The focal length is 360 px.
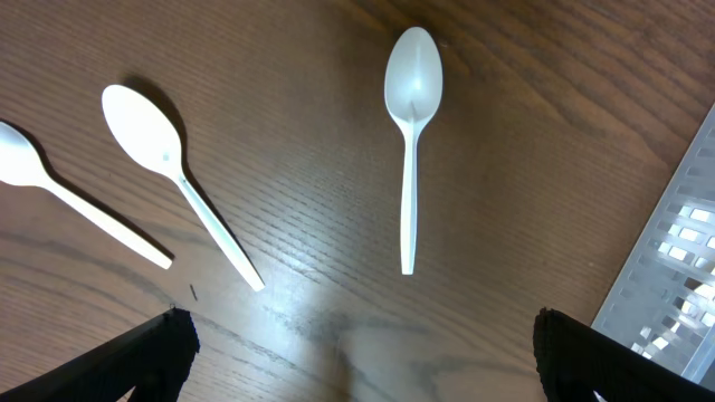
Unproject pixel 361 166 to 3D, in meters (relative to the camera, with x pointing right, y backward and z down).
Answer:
(0.001, -0.257, -0.024)

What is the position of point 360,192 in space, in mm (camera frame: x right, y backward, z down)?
(0, -260, -6)

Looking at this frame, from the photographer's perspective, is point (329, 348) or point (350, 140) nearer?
point (350, 140)

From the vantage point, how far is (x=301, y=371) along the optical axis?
290 mm

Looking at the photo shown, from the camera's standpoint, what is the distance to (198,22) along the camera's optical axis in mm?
237

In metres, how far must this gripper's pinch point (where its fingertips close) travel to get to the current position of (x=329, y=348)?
0.209

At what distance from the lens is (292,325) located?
28.1cm

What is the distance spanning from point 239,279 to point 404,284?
125 mm

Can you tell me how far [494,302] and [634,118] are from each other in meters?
0.164

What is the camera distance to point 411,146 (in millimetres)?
250

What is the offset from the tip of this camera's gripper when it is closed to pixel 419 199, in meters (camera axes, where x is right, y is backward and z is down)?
(0.044, -0.166, -0.035)

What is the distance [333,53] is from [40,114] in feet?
0.678

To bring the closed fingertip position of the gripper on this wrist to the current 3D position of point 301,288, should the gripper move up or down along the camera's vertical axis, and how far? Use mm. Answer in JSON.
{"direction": "down", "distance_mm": 32}

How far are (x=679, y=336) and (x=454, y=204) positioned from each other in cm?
16.1

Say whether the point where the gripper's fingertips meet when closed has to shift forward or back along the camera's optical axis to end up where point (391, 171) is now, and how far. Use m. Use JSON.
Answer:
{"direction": "forward", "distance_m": 0.162}

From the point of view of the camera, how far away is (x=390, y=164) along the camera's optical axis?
25.6cm

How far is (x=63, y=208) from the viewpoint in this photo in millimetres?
262

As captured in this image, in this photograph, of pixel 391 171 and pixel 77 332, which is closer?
pixel 391 171

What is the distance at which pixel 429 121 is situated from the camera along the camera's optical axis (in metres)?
0.250

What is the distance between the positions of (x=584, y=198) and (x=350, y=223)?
17.2 cm

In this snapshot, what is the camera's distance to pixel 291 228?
26.5cm

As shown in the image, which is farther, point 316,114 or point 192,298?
point 192,298

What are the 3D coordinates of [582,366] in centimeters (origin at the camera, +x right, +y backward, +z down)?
(4.7, -7.6, 3.5)

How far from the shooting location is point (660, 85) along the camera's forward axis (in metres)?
0.246

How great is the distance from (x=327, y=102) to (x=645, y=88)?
0.716 feet
